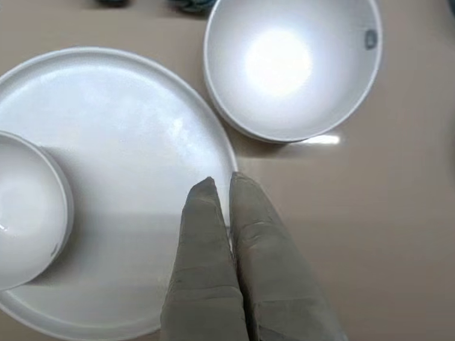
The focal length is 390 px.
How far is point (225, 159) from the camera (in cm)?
33.0
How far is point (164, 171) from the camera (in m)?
0.337
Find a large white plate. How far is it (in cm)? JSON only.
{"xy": [129, 130], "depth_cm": 33.3}
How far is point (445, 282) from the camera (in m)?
0.354
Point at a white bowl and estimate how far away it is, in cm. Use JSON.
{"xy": [292, 46], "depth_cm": 28.5}
